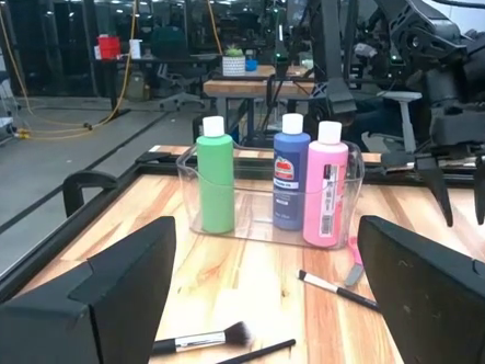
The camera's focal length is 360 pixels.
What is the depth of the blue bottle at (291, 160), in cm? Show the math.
Actual size ≈ 15.5 cm
Edge pixels: (290, 229), (292, 113)
Apparent size = √((292 - 290)² + (229 - 113)²) = 116 px
Depth = focal length · actual size / apparent size = 360 · 15.5 / 116 = 48.1 cm
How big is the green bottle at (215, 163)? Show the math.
Actual size ≈ 16.5 cm
Edge pixels: (214, 116), (217, 232)
Apparent size = √((217 - 214)² + (232 - 116)²) = 116 px
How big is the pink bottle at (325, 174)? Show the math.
Actual size ≈ 16.5 cm
Edge pixels: (319, 245), (331, 122)
Apparent size = √((331 - 319)² + (245 - 122)²) = 124 px
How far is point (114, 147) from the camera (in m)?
3.437
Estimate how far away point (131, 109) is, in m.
4.857
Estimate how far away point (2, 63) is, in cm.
385.9
